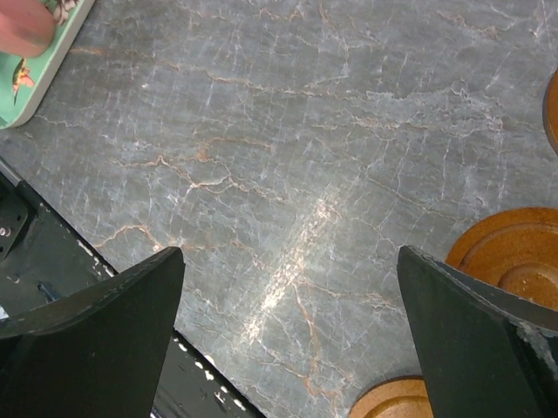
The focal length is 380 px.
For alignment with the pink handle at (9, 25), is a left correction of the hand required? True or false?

True

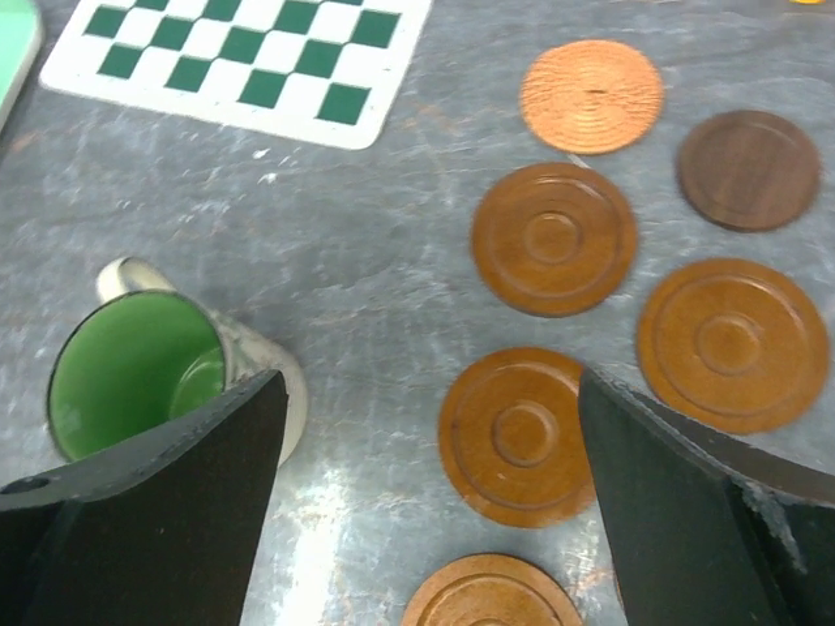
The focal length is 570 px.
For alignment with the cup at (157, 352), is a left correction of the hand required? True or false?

True

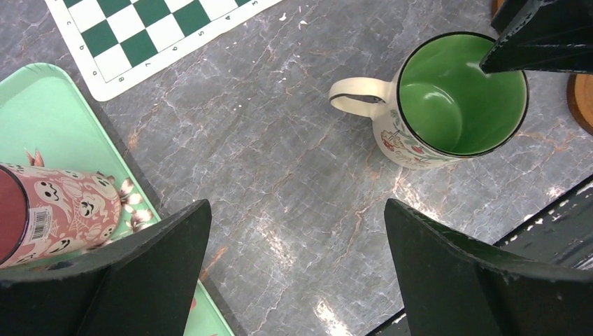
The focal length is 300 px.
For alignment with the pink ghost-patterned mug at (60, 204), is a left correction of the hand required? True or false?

True

